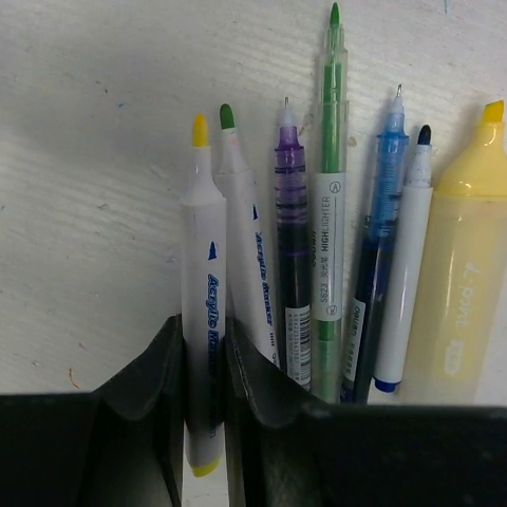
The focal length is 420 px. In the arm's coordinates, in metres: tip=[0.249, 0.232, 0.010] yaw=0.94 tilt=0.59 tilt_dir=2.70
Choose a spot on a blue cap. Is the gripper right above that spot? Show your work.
Blue cap: at (383, 386)
Where the gripper would land: (204, 309)
Gap right in the picture ≈ 0.064 m
Gap up in the picture ≈ -0.024 m
Picture right, in the arm's axes = (cos(yaw), sin(yaw)) = (cos(0.94), sin(0.94)) = (0.590, 0.808)
Picture up, in the arm's axes = (-sin(yaw), cos(yaw)) = (-0.808, 0.590)
Move = gap right · picture right + gap up · picture up = 0.064 · (0.590, 0.808) + (-0.024) · (-0.808, 0.590) = (0.057, 0.038) m
New position = tip + move = (0.249, 0.232) + (0.057, 0.038) = (0.306, 0.270) m
Length of the move = √(0.057² + 0.038²) = 0.069 m
Lined up (within 0.02 m)? 0.069 ≥ 0.02, so no
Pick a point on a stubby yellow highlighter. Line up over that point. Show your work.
Stubby yellow highlighter: at (477, 194)
Where the gripper would land: (204, 309)
Gap right in the picture ≈ 0.082 m
Gap up in the picture ≈ 0.044 m
Picture right, in the arm's axes = (cos(yaw), sin(yaw)) = (cos(0.94), sin(0.94)) = (0.590, 0.808)
Picture up, in the arm's axes = (-sin(yaw), cos(yaw)) = (-0.808, 0.590)
Move = gap right · picture right + gap up · picture up = 0.082 · (0.590, 0.808) + 0.044 · (-0.808, 0.590) = (0.013, 0.092) m
New position = tip + move = (0.249, 0.232) + (0.013, 0.092) = (0.262, 0.324) m
Length of the move = √(0.013² + 0.092²) = 0.093 m
Lined up already (within 0.02 m)? 0.093 ≥ 0.02, so no
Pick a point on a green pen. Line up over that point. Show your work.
Green pen: at (330, 174)
Where the gripper would land: (204, 309)
Gap right in the picture ≈ 0.040 m
Gap up in the picture ≈ 0.049 m
Picture right, in the arm's axes = (cos(yaw), sin(yaw)) = (cos(0.94), sin(0.94)) = (0.590, 0.808)
Picture up, in the arm's axes = (-sin(yaw), cos(yaw)) = (-0.808, 0.590)
Move = gap right · picture right + gap up · picture up = 0.040 · (0.590, 0.808) + 0.049 · (-0.808, 0.590) = (-0.016, 0.061) m
New position = tip + move = (0.249, 0.232) + (-0.016, 0.061) = (0.233, 0.293) m
Length of the move = √((-0.016)² + 0.061²) = 0.063 m
Lined up already (within 0.02 m)? 0.063 ≥ 0.02, so no
